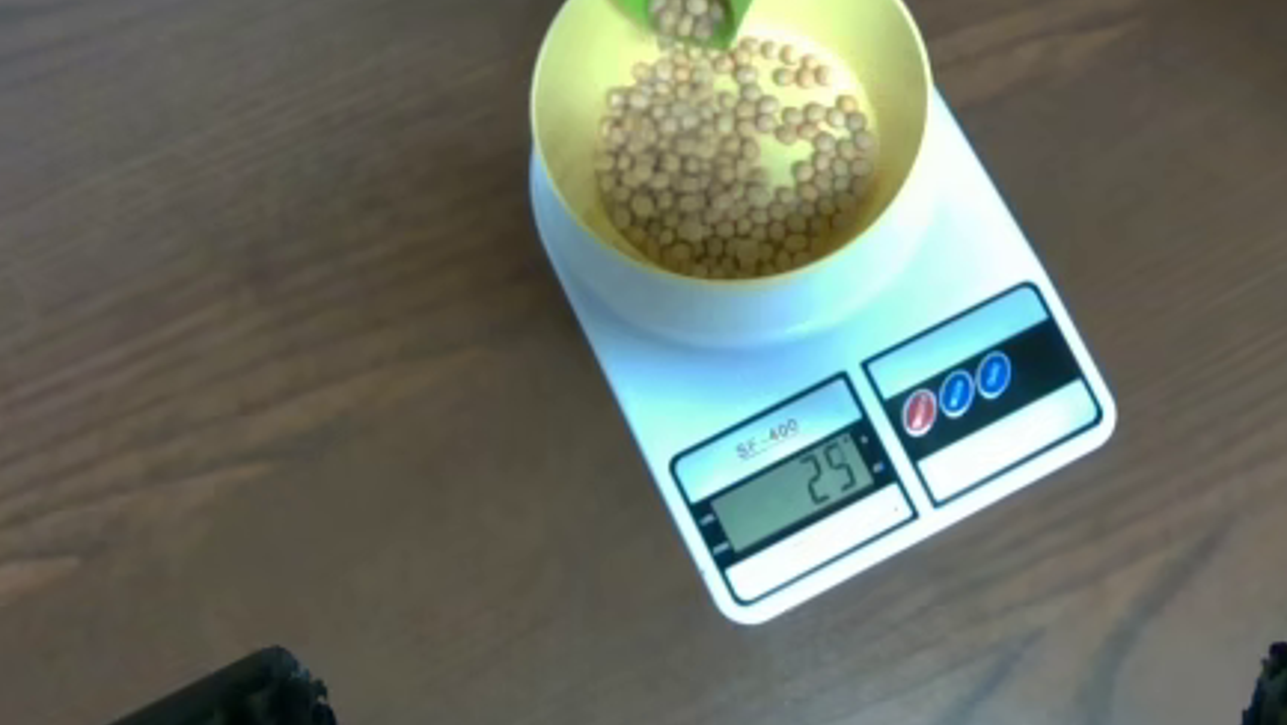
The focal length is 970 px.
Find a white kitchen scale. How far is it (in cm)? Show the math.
Pixel: (833, 441)
Opposite edges: (636, 439), (1027, 243)
Size in pixels = sqrt((1027 - 636)^2 + (439 - 243)^2) = 437 px
True size ≈ 15.1 cm
Depth = focal length * true size / size in pixels = 970 * 15.1 / 437 = 33.5 cm
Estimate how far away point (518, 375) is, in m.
0.35
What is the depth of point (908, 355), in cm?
33.1
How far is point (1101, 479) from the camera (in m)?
0.34
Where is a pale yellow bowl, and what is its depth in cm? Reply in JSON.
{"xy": [827, 7], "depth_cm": 31.5}
